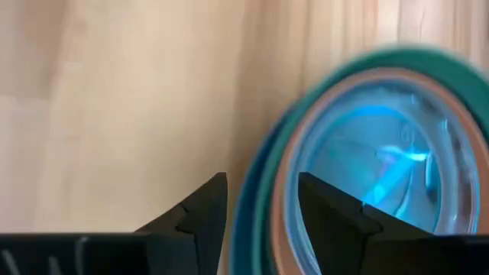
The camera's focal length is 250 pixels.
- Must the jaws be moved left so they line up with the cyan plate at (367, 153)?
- No.
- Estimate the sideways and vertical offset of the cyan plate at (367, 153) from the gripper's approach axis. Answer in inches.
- You'd move 3.3in right and 0.8in down.
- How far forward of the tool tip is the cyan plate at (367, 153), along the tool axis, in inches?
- Around 3.0in to go.
